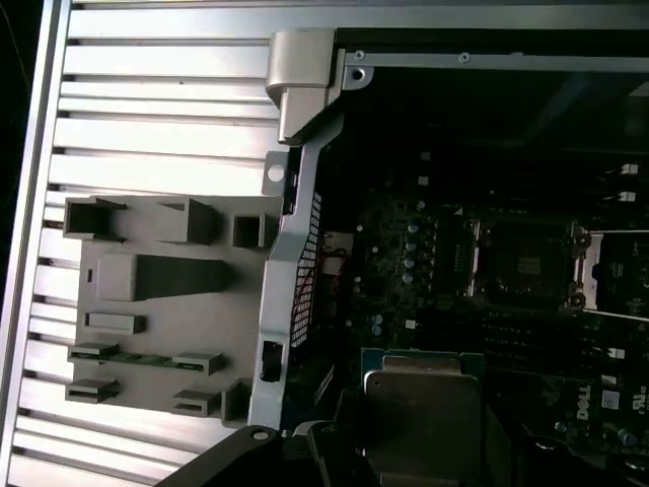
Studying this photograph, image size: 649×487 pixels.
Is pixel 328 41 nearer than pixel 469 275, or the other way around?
pixel 328 41

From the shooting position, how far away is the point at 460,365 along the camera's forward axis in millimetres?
146

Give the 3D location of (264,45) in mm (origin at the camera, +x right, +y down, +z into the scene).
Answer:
(-48, -168, 326)

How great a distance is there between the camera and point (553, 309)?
0.278 m

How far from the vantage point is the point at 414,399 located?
0.136m

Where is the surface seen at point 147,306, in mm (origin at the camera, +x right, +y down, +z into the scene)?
(-130, 41, 297)

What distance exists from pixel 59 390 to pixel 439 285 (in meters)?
0.341

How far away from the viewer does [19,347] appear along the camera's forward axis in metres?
0.354

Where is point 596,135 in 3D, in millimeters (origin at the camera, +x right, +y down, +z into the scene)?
(176, -74, 255)

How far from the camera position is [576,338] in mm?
273

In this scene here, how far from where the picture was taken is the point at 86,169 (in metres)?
0.354

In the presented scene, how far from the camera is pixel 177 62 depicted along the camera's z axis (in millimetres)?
342

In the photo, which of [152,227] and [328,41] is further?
[152,227]

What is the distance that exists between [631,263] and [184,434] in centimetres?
35.7

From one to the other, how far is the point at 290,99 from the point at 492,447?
0.160 metres

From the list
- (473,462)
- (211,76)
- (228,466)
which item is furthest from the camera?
(211,76)

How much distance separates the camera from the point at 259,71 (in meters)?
0.325

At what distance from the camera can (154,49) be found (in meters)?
0.347

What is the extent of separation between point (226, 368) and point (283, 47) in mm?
213

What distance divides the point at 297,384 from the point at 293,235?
0.229ft

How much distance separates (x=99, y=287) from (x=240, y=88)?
201 millimetres

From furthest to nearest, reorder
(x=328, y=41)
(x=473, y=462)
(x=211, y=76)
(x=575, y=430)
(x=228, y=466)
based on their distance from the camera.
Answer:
(x=211, y=76) → (x=575, y=430) → (x=328, y=41) → (x=473, y=462) → (x=228, y=466)

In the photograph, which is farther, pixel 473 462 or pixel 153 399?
pixel 153 399
